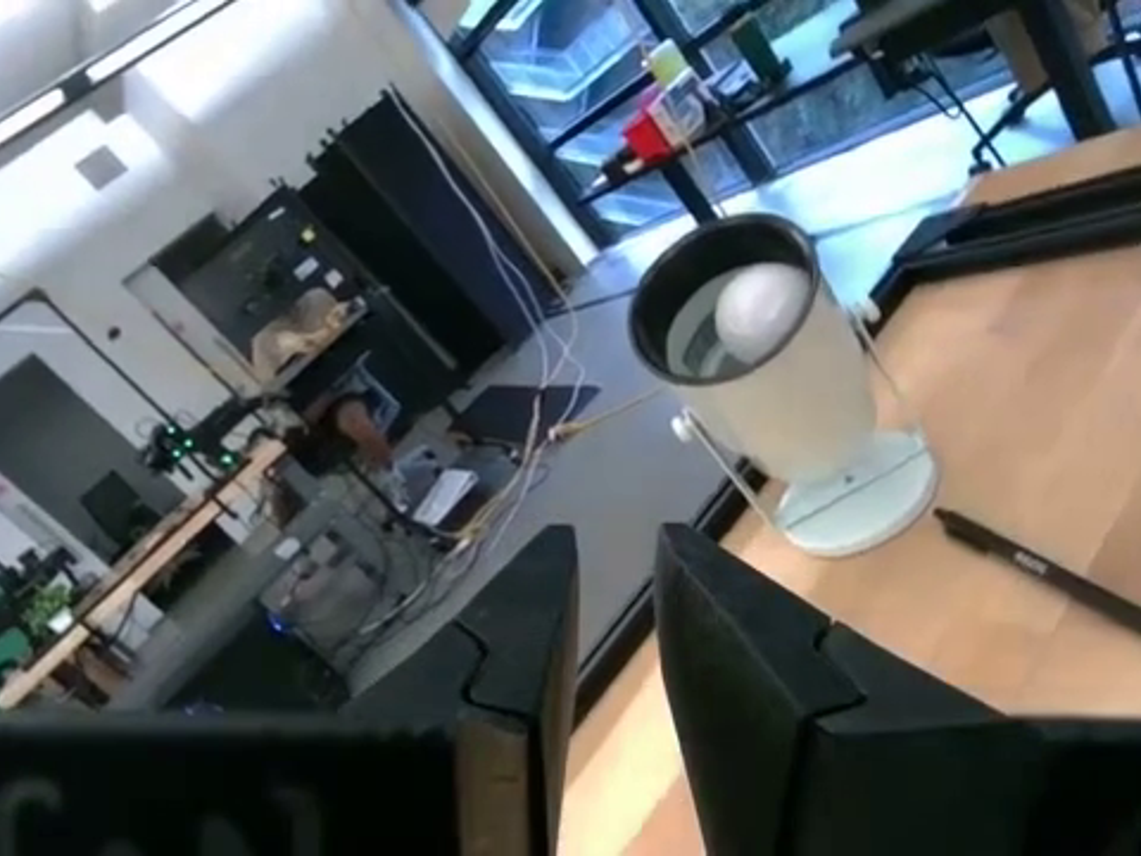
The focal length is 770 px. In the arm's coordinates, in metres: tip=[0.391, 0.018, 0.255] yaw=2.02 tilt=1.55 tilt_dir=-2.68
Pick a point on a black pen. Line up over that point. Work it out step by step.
Black pen: at (1051, 571)
Spot straight below the gripper: below the image
Offset right in the image ≈ 0.120 m
Offset up in the image ≈ 0.222 m
Image right, in the arm's axes = (cos(yaw), sin(yaw)) = (cos(2.02), sin(2.02)) = (-0.434, 0.901)
Image up, in the arm's axes = (-sin(yaw), cos(yaw)) = (-0.901, -0.434)
Move = offset right × image right + offset up × image up = 0.120 × (-0.434, 0.901) + 0.222 × (-0.901, -0.434) = (-0.252, 0.012) m
New position = tip + move = (0.391, 0.018) + (-0.252, 0.012) = (0.139, 0.030) m
Distance to move = √((-0.252)² + 0.012²) = 0.252 m
Already lined up (within 0.02 m)? 0.252 ≥ 0.02, so no
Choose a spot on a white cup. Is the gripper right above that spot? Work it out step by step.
White cup: at (778, 384)
Spot straight below the gripper: below the image
Offset right in the image ≈ 0.062 m
Offset up in the image ≈ 0.291 m
Image right, in the arm's axes = (cos(yaw), sin(yaw)) = (cos(2.02), sin(2.02)) = (-0.434, 0.901)
Image up, in the arm's axes = (-sin(yaw), cos(yaw)) = (-0.901, -0.434)
Move = offset right × image right + offset up × image up = 0.062 × (-0.434, 0.901) + 0.291 × (-0.901, -0.434) = (-0.289, -0.070) m
New position = tip + move = (0.391, 0.018) + (-0.289, -0.070) = (0.102, -0.052) m
Distance to move = √((-0.289)² + (-0.070)²) = 0.297 m
Lined up (within 0.02 m)? 0.297 ≥ 0.02, so no
